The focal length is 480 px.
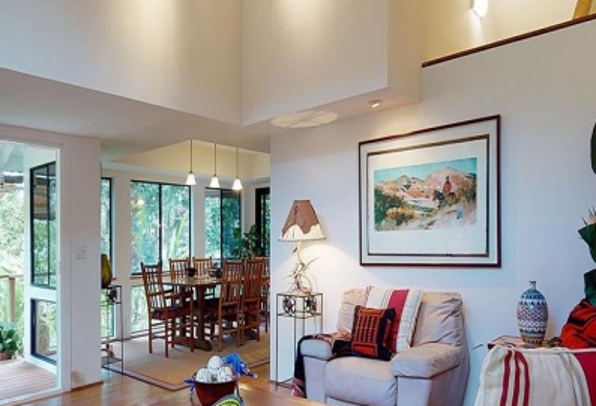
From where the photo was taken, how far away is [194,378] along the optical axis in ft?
7.25

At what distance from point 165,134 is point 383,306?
255cm

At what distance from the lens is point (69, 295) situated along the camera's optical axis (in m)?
4.14

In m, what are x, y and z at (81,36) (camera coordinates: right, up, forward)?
(-1.42, 1.05, 3.09)

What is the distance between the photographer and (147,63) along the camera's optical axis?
3.49m

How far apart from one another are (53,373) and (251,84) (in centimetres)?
354

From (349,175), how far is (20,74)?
2663 mm

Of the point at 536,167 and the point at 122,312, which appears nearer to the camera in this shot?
the point at 536,167

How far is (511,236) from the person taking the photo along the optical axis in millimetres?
3507

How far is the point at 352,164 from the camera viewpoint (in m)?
4.33

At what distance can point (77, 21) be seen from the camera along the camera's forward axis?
3.08m

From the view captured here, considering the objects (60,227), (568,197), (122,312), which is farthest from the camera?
(122,312)

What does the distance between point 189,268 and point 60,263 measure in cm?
243

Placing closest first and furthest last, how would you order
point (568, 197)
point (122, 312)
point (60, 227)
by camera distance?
point (568, 197) < point (60, 227) < point (122, 312)

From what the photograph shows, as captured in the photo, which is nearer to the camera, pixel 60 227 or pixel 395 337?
pixel 395 337

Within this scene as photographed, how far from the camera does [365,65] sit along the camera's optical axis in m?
3.62

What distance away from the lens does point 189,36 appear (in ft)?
12.7

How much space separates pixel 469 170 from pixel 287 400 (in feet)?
7.06

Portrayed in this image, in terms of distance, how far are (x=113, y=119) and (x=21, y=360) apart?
3.34 m

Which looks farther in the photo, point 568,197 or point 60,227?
point 60,227

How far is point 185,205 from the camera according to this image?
763cm

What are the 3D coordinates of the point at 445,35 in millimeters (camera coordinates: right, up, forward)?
(1091, 1262, 4287)

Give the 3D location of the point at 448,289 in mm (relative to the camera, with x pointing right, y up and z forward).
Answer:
(1070, -678, 3713)
